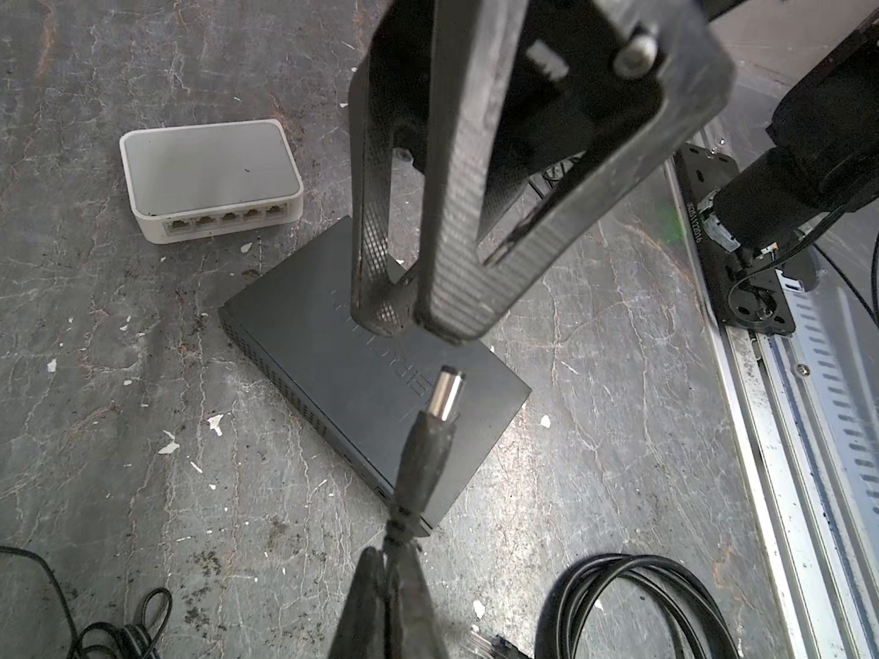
### Suppose the plug were placed in the white switch's spot. Would it appear smaller in the camera image than it does now?
Yes

### If the robot visits the white switch first and then the plug, which way does it travel between them, right or left?
Right

### Compared with the white switch, which side edge of the frame is the plug closer to, right or left?
Right

### If pixel size alone were used to judge real size, would that method underestimate or overestimate the white switch relative to the plug?
Underestimate

